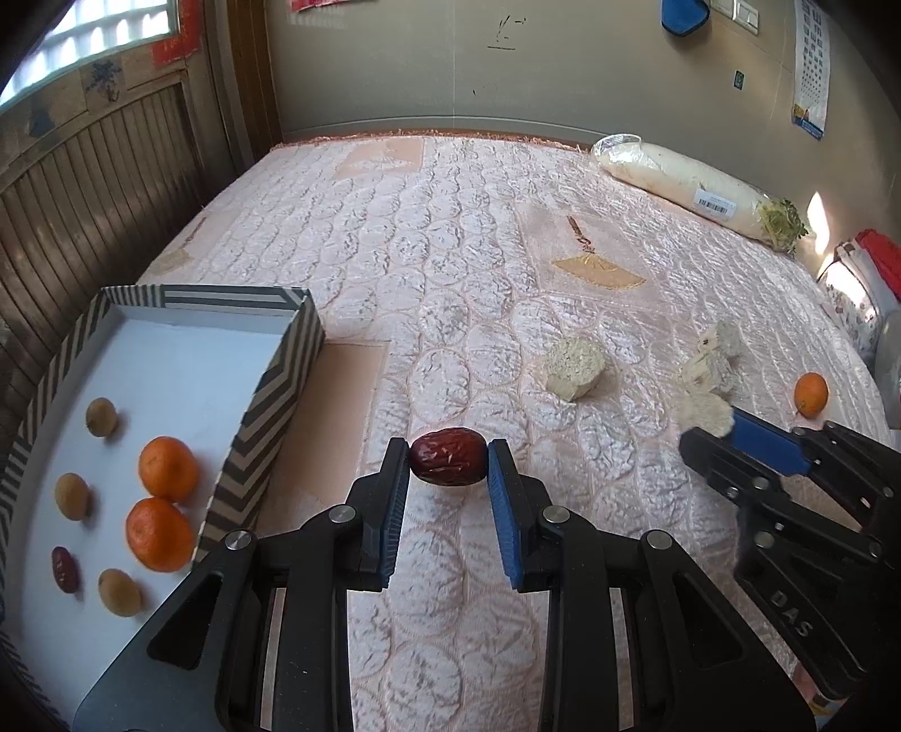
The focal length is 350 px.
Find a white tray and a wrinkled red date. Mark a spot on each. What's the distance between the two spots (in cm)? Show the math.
White tray: at (179, 362), depth ≈ 17.4 cm
Wrinkled red date: at (451, 456), depth ≈ 11.5 cm
Difference across the image ≈ 17.5 cm
Depth difference = 17.4 - 11.5 = 5.9 cm
Distance = √(difference across the image² + depth difference²) = √(17.5² + 5.9²) = 18.5 cm
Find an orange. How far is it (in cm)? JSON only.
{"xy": [170, 530], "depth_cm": 9.6}
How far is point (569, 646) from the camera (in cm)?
4.2
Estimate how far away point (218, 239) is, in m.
0.267
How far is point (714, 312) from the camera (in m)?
0.215
